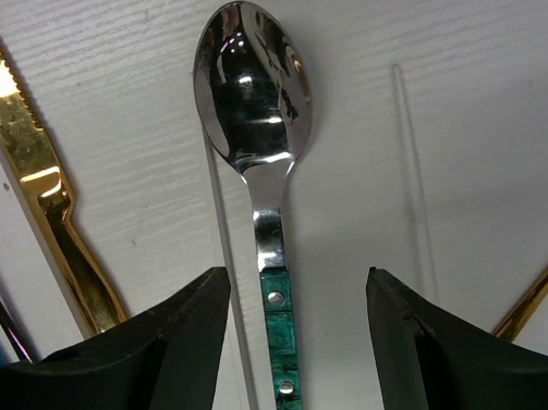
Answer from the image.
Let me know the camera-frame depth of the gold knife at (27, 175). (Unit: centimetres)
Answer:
I'd estimate 18.0 cm.
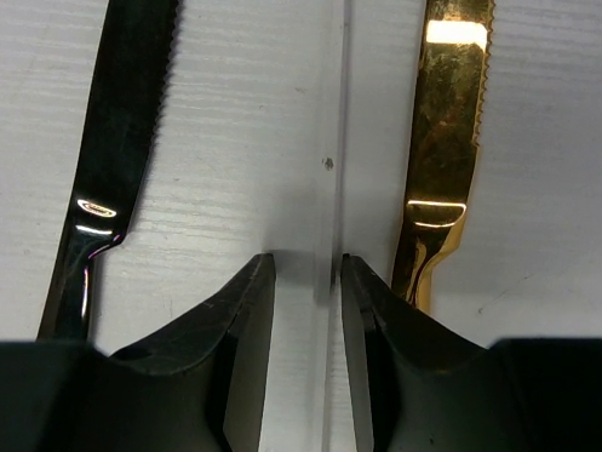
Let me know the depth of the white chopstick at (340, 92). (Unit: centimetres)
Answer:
I'd estimate 12.8 cm.
